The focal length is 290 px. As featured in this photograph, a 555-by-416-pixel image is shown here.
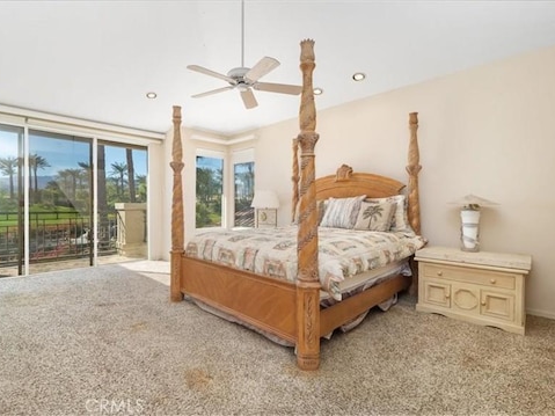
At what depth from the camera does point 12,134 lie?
400 cm

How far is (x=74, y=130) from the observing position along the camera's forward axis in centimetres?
448

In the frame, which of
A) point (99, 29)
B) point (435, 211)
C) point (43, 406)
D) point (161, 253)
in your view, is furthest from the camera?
point (161, 253)

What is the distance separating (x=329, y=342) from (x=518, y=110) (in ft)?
9.24

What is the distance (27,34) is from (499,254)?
4812 mm

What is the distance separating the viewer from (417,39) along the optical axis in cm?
289

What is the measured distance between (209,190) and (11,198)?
3078 millimetres

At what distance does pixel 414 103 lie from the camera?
3605 millimetres

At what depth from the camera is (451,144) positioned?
335 centimetres

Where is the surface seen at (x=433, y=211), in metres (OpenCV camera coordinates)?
(1.78, 0.04, 3.49)

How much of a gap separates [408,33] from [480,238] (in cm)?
215

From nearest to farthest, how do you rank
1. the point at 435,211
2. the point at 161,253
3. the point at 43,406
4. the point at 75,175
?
the point at 43,406
the point at 435,211
the point at 75,175
the point at 161,253

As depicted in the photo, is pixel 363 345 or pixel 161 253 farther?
pixel 161 253

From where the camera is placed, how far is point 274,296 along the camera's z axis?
215cm

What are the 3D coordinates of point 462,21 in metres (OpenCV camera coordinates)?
(1.57, -1.58, 2.60)

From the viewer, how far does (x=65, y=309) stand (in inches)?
108

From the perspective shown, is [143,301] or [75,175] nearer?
[143,301]

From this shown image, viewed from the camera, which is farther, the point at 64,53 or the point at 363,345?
the point at 64,53

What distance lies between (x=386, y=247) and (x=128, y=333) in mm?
2334

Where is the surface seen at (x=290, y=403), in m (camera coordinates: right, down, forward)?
(0.06, 1.02, 1.55)

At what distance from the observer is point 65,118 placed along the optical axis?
14.0 feet

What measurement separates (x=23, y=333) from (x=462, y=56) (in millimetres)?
4674

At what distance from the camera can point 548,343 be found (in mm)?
2286
